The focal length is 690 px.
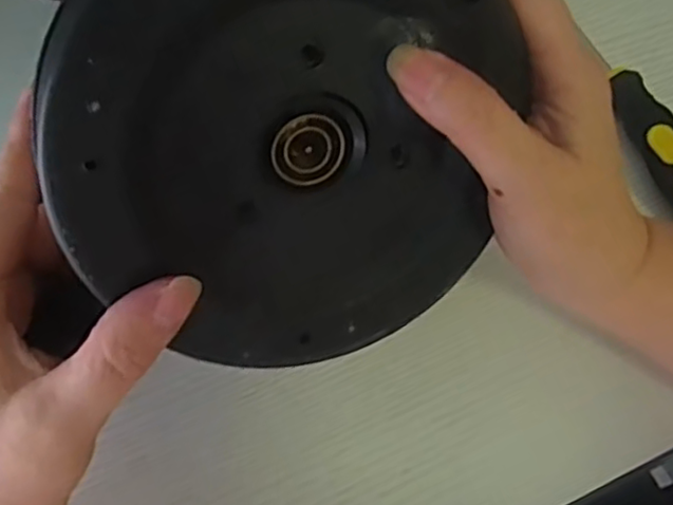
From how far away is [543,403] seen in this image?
0.305m

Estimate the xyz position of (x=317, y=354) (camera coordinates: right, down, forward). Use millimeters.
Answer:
(-6, 35, 240)

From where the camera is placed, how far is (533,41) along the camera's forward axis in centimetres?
21.2

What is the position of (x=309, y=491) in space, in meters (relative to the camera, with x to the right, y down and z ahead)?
(-0.011, 0.098, 0.294)

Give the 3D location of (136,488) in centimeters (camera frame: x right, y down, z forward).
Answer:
(-8.2, 9.6, 29.6)

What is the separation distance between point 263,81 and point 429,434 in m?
0.176

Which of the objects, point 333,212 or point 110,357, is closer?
point 110,357

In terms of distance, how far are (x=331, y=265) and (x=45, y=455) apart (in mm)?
100

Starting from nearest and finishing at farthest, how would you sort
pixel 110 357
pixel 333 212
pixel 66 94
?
pixel 66 94
pixel 110 357
pixel 333 212

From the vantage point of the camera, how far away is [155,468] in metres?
0.299

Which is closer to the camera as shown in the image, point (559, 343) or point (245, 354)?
point (245, 354)

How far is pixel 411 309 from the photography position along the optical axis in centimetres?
24.6

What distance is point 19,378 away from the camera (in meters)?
0.211

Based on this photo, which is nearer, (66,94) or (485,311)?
(66,94)

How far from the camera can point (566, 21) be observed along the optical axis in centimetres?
21.1

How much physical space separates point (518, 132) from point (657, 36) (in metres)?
0.245

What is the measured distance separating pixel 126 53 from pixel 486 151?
0.343ft

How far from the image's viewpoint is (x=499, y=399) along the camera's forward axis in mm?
307

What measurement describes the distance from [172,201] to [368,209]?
6.5cm

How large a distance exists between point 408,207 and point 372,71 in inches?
1.98

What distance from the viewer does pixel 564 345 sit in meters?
0.309

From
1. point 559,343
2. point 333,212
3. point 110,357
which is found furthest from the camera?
point 559,343

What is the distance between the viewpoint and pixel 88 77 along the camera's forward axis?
173 millimetres
